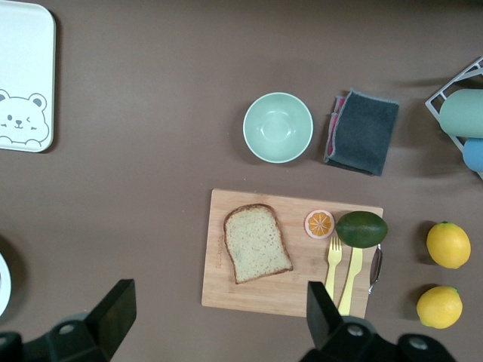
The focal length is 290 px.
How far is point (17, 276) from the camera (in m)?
0.60
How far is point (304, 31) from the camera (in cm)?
54.0
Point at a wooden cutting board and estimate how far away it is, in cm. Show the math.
Location: (275, 294)
Endpoints: (284, 315), (297, 198)
Size in the image = √((297 − 284)² + (315 − 198)²) = 118 px
Physical size ≈ 24.1 cm
Depth = focal length × physical size / size in the image = 290 × 24.1 / 118 = 59.2 cm
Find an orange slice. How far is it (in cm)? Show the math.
Location: (319, 222)
Endpoints: (304, 224), (334, 224)
Size in the image = 334 − 304 = 30 px
Physical size ≈ 5.8 cm
Depth = focal length × physical size / size in the image = 290 × 5.8 / 30 = 56.1 cm
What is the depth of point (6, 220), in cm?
58.7
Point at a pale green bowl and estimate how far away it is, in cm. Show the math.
Location: (277, 124)
Endpoints: (243, 127), (312, 127)
Size in the image = 312 − 243 = 69 px
Physical size ≈ 12.3 cm
Depth = focal length × physical size / size in the image = 290 × 12.3 / 69 = 51.7 cm
